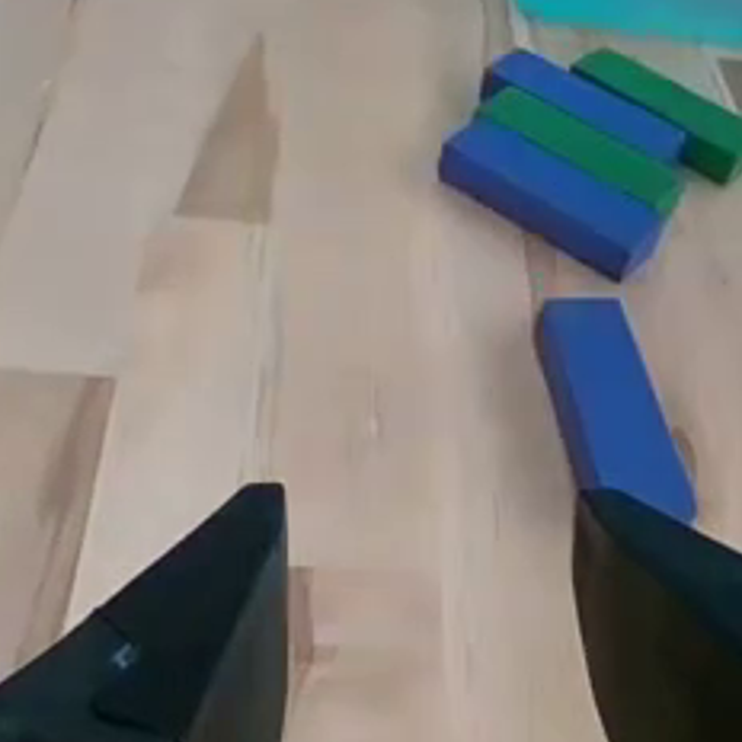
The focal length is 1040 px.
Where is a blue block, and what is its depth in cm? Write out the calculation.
Location: (606, 401)
Endpoints: (565, 433), (657, 397)
Size in the image = sqrt((657 - 565)^2 + (433 - 397)^2) = 99 px
Real size: about 2.8 cm
Depth = focal length * real size / size in the image = 1040 * 2.8 / 99 = 29.4 cm
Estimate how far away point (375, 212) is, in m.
0.350
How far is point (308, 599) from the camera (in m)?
0.250
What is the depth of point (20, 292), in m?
0.310
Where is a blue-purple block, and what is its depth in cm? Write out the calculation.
Location: (519, 71)
Endpoints: (490, 71), (687, 137)
Size in the image = sqrt((687 - 490)^2 + (137 - 71)^2) = 208 px
Real size: about 7.6 cm
Depth = focal length * real size / size in the image = 1040 * 7.6 / 208 = 38.0 cm
